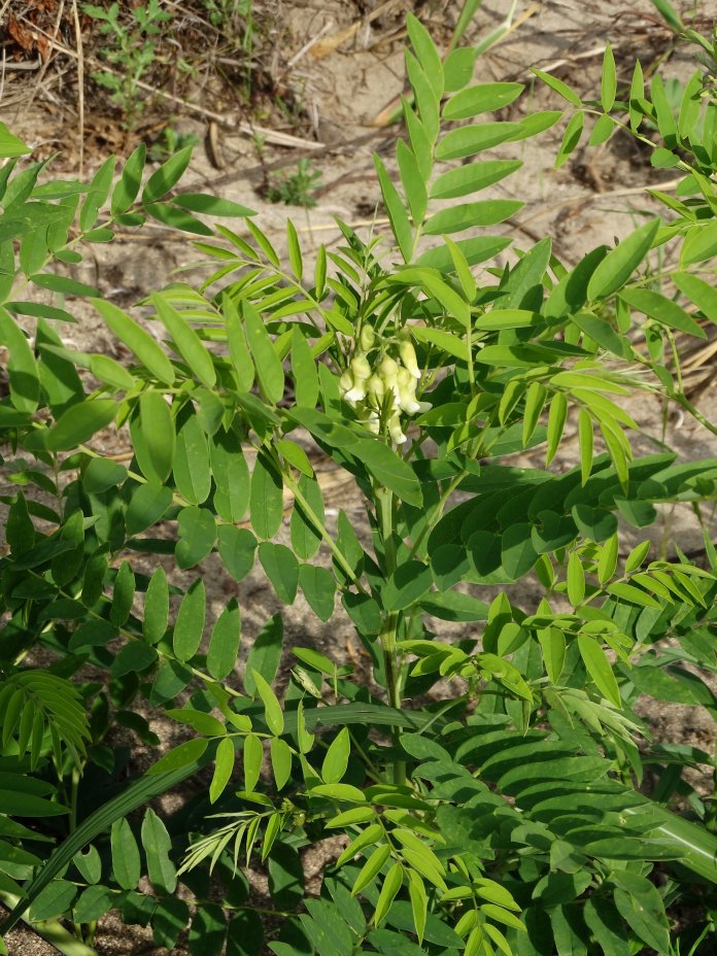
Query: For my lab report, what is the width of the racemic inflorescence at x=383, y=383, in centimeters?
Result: approx. 3.9 cm
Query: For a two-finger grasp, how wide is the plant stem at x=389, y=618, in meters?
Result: approx. 0.008 m
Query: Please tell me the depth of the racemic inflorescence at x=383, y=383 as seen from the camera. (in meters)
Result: approx. 0.721 m
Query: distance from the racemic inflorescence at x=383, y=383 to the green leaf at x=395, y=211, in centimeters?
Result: approx. 9.6 cm
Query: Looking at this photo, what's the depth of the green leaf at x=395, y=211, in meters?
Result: approx. 0.757 m
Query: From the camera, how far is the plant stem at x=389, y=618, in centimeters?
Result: approx. 82.5 cm
